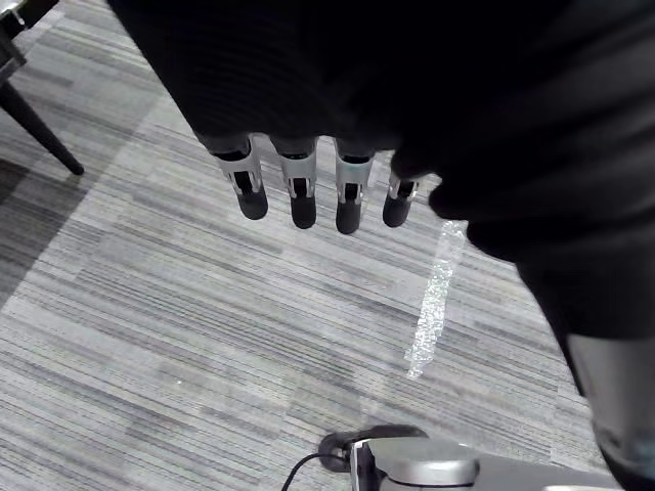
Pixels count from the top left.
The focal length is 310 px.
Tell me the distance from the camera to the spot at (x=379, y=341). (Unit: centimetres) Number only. 59.1
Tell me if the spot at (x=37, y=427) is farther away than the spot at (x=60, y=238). No.
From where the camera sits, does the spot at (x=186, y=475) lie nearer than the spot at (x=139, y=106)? Yes.
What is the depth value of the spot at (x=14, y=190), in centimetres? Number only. 60.8
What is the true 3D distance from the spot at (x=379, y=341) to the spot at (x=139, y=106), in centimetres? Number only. 74.8
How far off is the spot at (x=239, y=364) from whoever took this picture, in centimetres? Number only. 54.8
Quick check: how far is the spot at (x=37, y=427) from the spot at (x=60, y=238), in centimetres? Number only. 32.8
